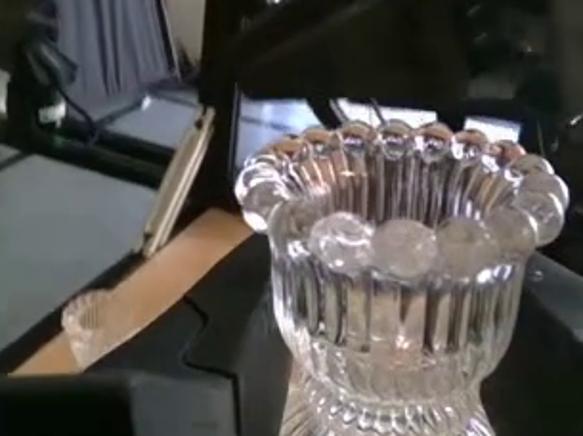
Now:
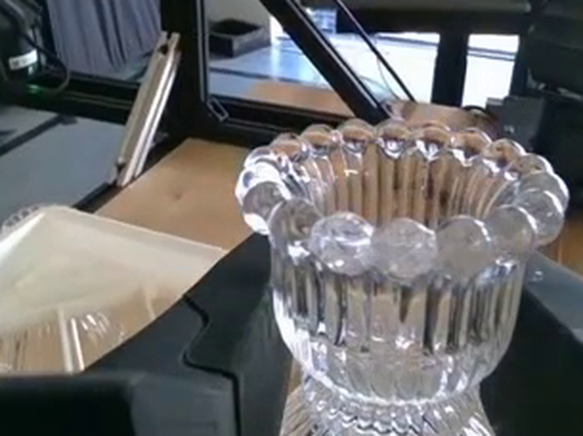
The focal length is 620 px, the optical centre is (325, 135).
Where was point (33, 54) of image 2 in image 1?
[62, 105]
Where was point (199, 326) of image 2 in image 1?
on the gripper
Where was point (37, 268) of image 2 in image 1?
hidden
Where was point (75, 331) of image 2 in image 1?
out of view
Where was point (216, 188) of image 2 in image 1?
hidden
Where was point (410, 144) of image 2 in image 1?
moved
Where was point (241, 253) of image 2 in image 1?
on the gripper
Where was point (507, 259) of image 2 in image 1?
on the gripper
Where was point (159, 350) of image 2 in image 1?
on the gripper
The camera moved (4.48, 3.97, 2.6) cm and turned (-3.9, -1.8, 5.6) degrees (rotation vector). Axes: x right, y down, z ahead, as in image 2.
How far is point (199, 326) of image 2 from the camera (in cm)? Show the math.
In image 1: it moves with the camera, so can't triangulate
Estimated depth ≈ 6.7 cm
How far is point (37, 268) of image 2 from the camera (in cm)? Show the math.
In image 1: hidden, so can't triangulate
Estimated depth ≈ 19.9 cm
